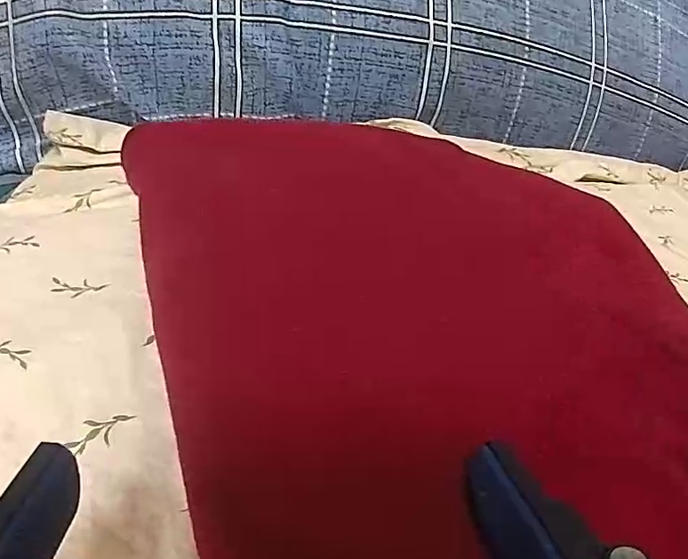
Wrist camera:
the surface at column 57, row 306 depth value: 7.8 in
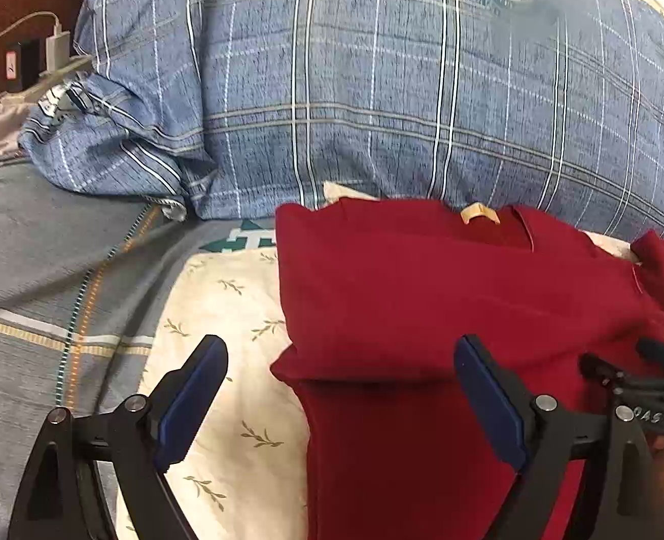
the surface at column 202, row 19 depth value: 8.7 in
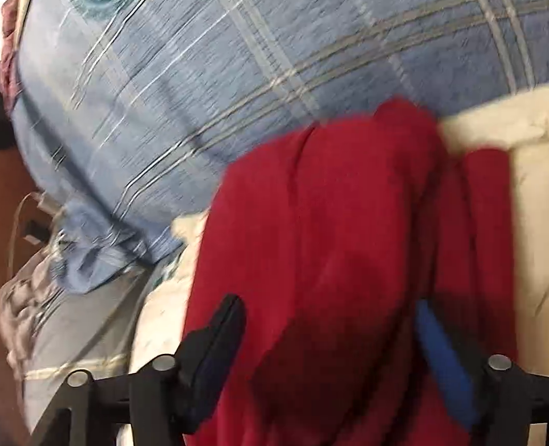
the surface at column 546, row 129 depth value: 5.2 in
